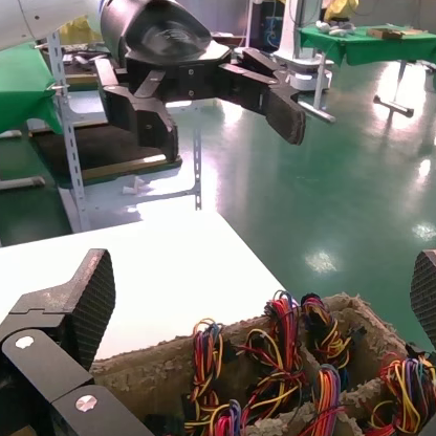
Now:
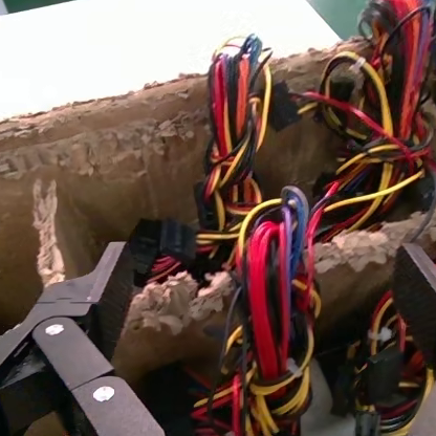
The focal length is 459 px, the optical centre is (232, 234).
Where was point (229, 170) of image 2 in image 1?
[203, 388]
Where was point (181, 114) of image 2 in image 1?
[177, 357]
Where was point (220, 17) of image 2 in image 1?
[181, 251]
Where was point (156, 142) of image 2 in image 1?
[162, 371]
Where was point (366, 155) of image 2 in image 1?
[270, 377]
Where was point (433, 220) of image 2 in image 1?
[304, 411]
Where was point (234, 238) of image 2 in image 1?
[205, 424]
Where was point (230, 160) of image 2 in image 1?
[203, 384]
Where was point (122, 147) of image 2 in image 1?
[144, 375]
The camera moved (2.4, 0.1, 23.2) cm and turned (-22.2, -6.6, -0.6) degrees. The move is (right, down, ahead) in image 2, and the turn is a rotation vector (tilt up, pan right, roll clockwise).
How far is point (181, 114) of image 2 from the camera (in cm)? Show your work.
Same point in image 1: (177, 357)
Lens distortion: small
With the camera's turn undone = (177, 357) rotated by (22.2, 6.6, 0.6) degrees = (231, 175)
Disparity in y = 175 - 114 = 61 px
Pixels from centre = 175 - 234 = -59 px
Depth = (focal length × move down - pixels from centre × move ahead) / disparity = (459 × 0.1 - (-59) × 23.2) / 61 = (45.9 - (-1368.8)) / 61 = 1414.7 / 61 = 23.2 cm
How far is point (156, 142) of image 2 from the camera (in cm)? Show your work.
Same point in image 1: (162, 371)
Lens distortion: small
With the camera's turn undone = (162, 371) rotated by (22.2, 6.6, 0.6) degrees = (217, 188)
Disparity in x = 217 - 156 = 61 px
Pixels from centre = 217 - 232 = -15 px
Depth = (focal length × move right - pixels from centre × move ahead) / disparity = (459 × 2.4 - (-15) × 23.2) / 61 = (1101.6 - (-348)) / 61 = 1449.6 / 61 = 23.8 cm
